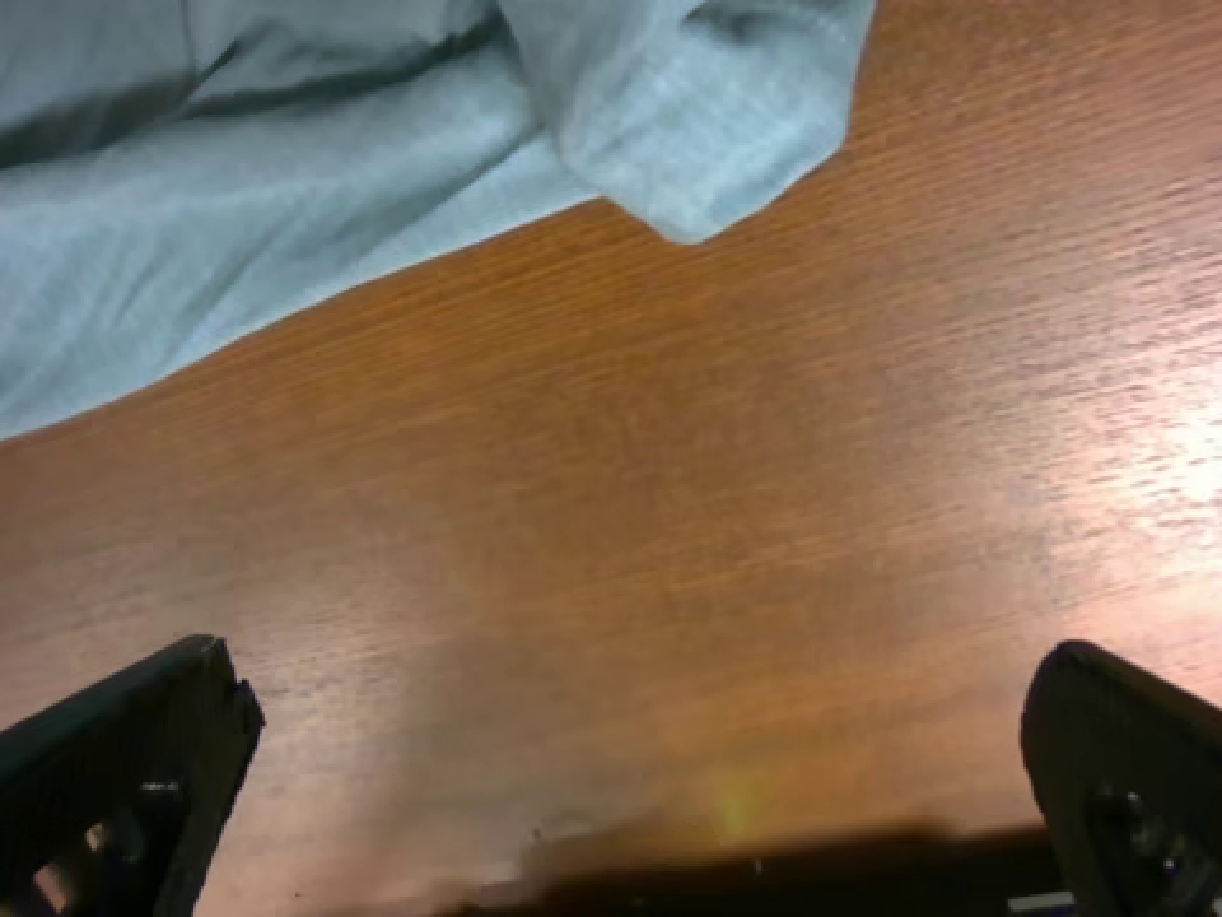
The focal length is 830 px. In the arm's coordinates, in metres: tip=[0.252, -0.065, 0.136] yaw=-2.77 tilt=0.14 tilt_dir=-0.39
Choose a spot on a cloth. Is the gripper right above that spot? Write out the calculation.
Cloth: pixel (136, 169)
Where the gripper would land: (690, 407)
Offset right in the image ≈ -0.145 m
Offset up in the image ≈ 0.064 m
Image right, in the arm's axes = (cos(yaw), sin(yaw)) = (cos(-2.77), sin(-2.77)) = (-0.932, -0.363)
Image up, in the arm's axes = (-sin(yaw), cos(yaw)) = (0.363, -0.932)
Move = offset right × image right + offset up × image up = -0.145 × (-0.932, -0.363) + 0.064 × (0.363, -0.932) = (0.158, -0.007) m
Target = tip + move = (0.252, -0.065) + (0.158, -0.007) = (0.410, -0.072) m
Length of the move = √(0.158² + (-0.007)²) = 0.158 m
Lined up (within 0.02 m)? 0.158 ≥ 0.02, so no
